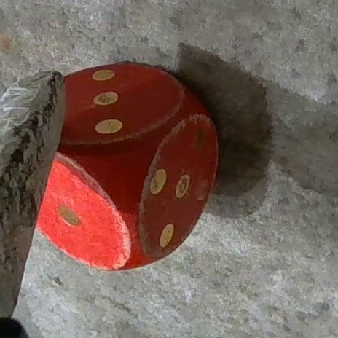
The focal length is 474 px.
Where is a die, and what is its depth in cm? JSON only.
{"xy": [125, 164], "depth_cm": 12.2}
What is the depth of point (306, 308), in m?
0.185
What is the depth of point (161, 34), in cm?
15.0
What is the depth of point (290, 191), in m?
0.158
